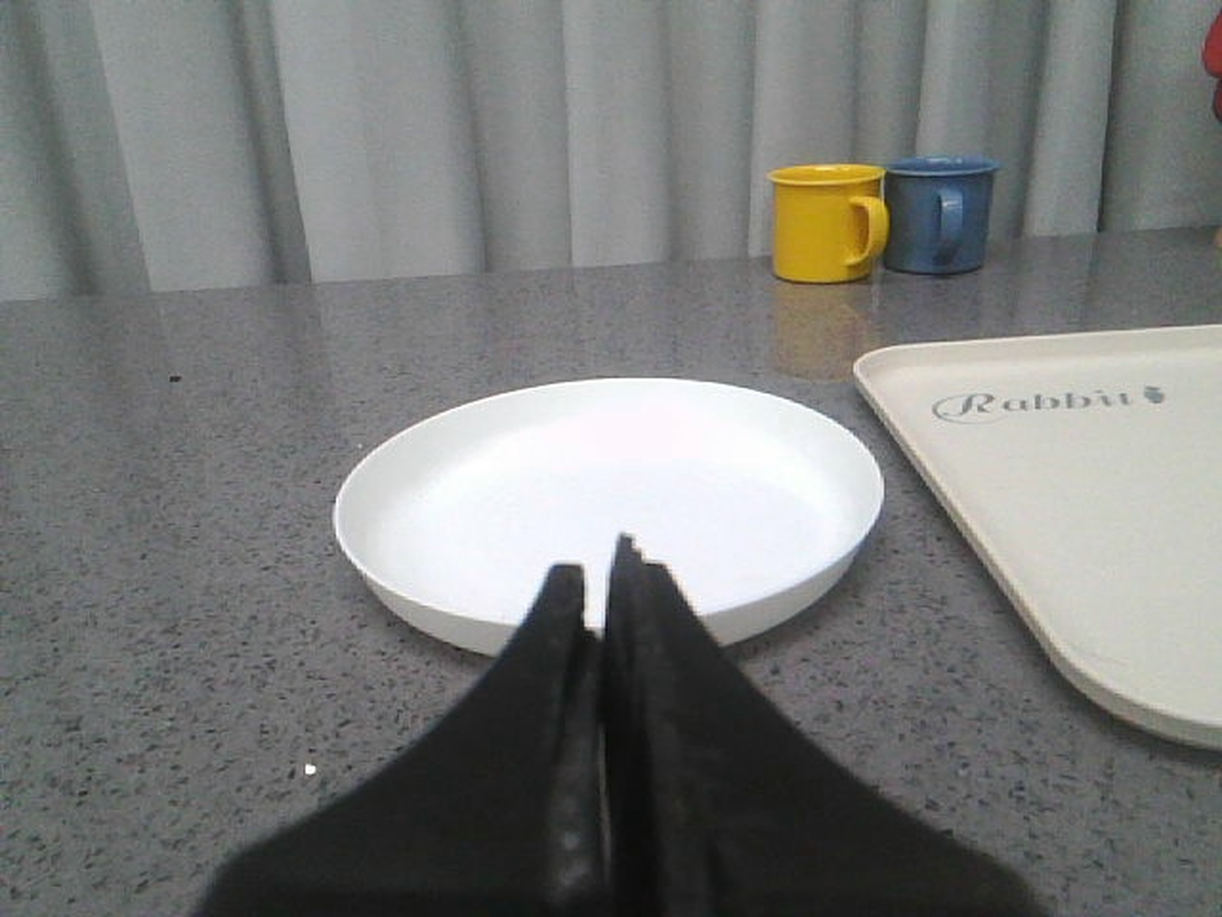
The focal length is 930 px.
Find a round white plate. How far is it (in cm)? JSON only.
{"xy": [611, 501], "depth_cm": 35.0}
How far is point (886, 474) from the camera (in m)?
0.359
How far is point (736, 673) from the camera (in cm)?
9.0
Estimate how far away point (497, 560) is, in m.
0.314
